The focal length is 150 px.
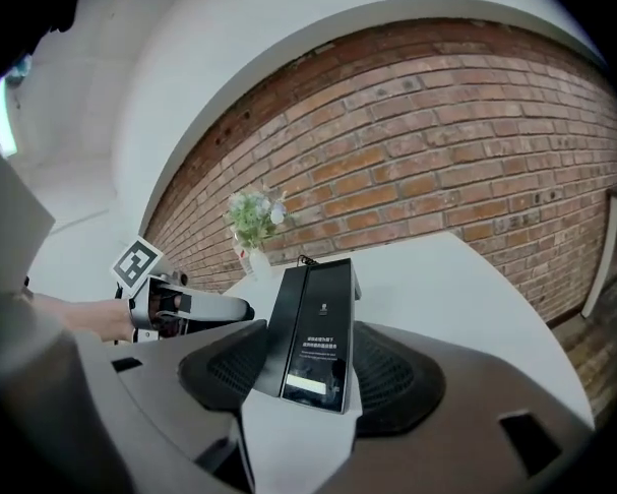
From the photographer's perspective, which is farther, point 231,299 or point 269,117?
point 269,117

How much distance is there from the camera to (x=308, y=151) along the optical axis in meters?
0.456

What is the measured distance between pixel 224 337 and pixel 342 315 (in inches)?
5.49

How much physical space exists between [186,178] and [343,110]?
0.903 metres

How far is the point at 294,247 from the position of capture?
0.608 meters

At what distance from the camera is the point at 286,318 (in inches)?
7.88

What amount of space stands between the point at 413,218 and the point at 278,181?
1.537 feet

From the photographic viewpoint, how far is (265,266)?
51.6 cm

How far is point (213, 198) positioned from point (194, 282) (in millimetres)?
904

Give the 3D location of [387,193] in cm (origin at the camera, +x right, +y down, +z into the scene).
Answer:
(23.5, -15.8, 41.3)

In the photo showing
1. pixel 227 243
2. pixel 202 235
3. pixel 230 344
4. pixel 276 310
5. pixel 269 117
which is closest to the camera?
pixel 230 344

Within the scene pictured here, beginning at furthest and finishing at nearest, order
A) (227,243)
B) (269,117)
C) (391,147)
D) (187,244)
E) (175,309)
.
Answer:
(187,244) > (227,243) > (269,117) > (391,147) > (175,309)

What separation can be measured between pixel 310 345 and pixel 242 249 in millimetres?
450

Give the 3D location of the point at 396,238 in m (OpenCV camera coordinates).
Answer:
(0.281, -0.027, 0.450)

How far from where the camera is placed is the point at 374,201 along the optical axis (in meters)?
0.437

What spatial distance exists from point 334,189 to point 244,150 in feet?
1.320

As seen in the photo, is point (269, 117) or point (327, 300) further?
point (269, 117)

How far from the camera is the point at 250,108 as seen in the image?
45.1 cm

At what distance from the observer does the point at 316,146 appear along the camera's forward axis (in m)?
0.440

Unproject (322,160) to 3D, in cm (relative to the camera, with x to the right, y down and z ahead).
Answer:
(4.6, -27.4, 44.6)

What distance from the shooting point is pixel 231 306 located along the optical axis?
0.517ft

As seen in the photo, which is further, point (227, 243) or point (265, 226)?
point (227, 243)

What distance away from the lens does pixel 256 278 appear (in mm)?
553
